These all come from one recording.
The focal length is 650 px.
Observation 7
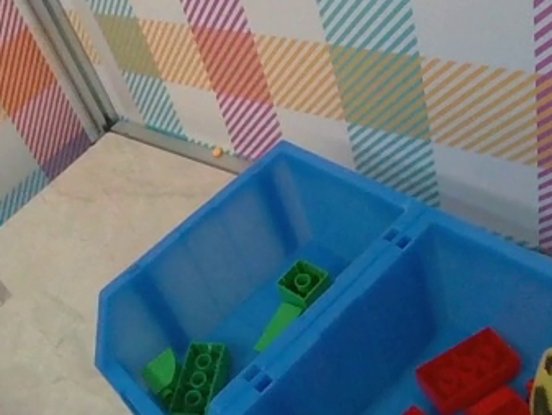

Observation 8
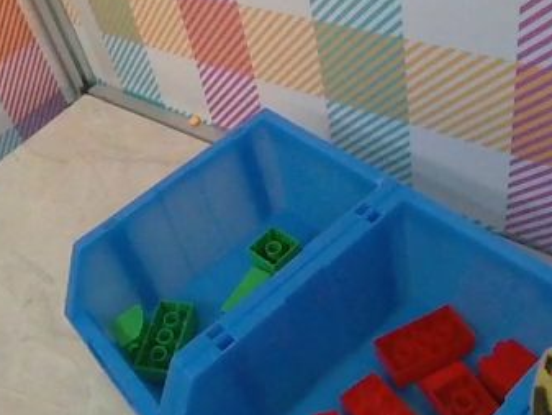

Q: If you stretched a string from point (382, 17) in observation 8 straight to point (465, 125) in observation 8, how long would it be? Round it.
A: The distance is about 0.11 m.
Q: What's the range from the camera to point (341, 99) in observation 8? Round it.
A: That's 0.60 m.
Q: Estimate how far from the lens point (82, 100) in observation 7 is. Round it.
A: Estimated at 0.89 m.
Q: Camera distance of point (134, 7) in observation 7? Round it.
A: Approximately 0.69 m.
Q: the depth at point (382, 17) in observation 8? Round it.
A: Its depth is about 0.51 m.
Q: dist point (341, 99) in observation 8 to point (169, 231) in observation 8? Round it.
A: Straight line: 0.20 m.
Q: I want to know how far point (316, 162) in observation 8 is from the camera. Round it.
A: Estimated at 0.52 m.
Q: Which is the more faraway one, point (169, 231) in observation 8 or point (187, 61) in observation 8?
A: Point (187, 61) in observation 8, it's more distant.
